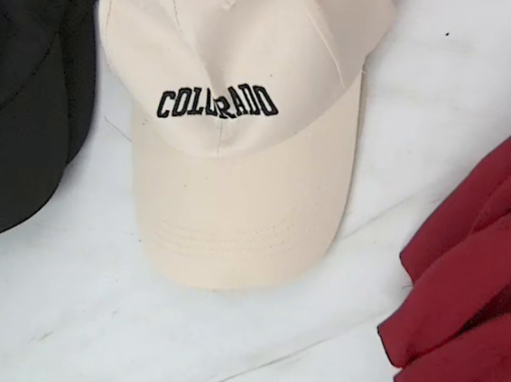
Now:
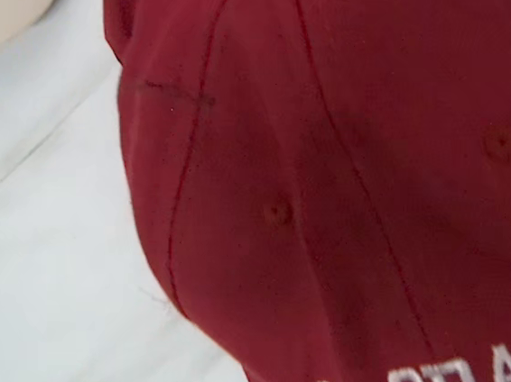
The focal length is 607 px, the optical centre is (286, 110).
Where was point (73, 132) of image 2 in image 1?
[312, 363]
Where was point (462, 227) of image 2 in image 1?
out of view
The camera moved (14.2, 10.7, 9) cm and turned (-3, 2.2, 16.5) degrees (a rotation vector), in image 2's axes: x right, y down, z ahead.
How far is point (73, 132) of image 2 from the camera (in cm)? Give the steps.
Match in image 1: (312, 363)
Lens distortion: small, but non-square pixels can throw off triangulation
Depth ≈ 29.2 cm
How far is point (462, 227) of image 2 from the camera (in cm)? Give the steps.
Match in image 1: out of view, so can't triangulate
Depth ≈ 12.9 cm
